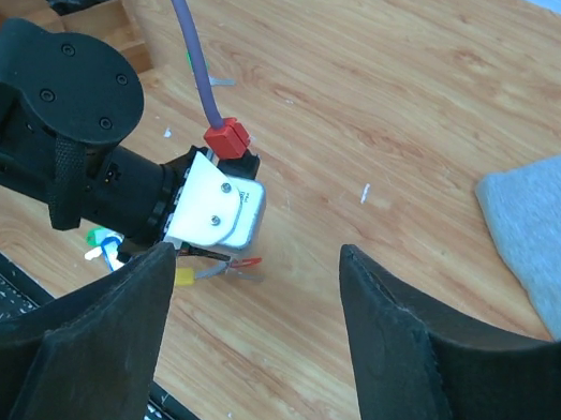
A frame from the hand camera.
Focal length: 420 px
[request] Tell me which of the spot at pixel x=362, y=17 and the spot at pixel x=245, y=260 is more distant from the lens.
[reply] the spot at pixel x=362, y=17
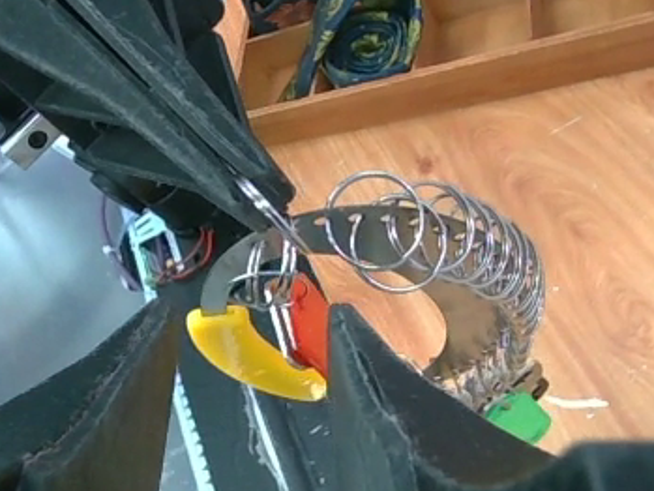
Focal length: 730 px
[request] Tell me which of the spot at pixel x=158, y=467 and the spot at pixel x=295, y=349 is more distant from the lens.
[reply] the spot at pixel x=295, y=349
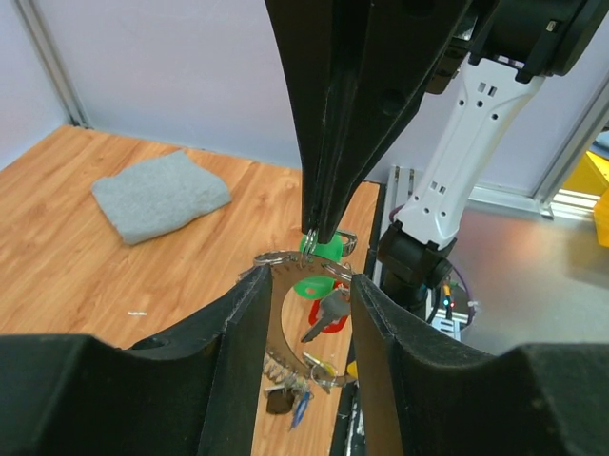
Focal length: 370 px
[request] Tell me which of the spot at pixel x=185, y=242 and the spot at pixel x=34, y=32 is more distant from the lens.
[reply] the spot at pixel x=34, y=32
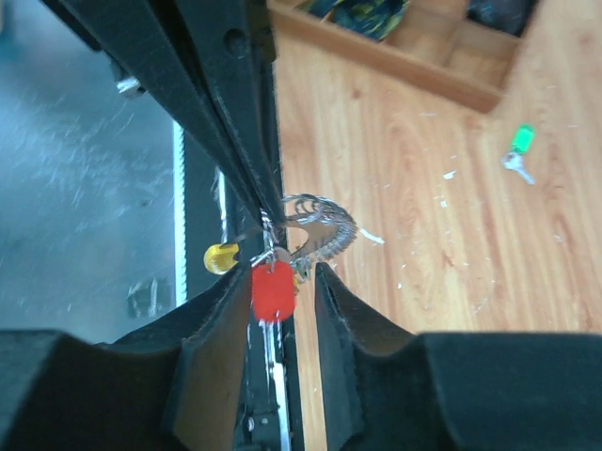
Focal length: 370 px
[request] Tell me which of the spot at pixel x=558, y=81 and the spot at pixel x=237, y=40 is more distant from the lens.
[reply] the spot at pixel x=558, y=81
